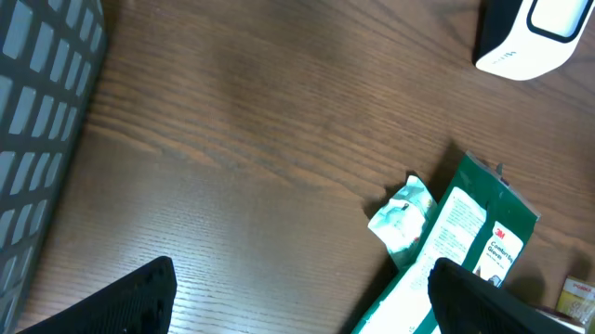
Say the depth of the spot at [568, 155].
16.3 inches.
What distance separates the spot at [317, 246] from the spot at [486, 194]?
7.8 inches.
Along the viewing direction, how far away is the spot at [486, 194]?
13.1 inches.
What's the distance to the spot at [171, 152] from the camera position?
11.6 inches.
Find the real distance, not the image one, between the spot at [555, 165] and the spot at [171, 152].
19.3 inches.
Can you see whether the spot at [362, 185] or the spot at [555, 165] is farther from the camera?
The spot at [555, 165].
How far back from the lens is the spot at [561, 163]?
16.2 inches.
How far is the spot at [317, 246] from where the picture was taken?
12.9 inches.
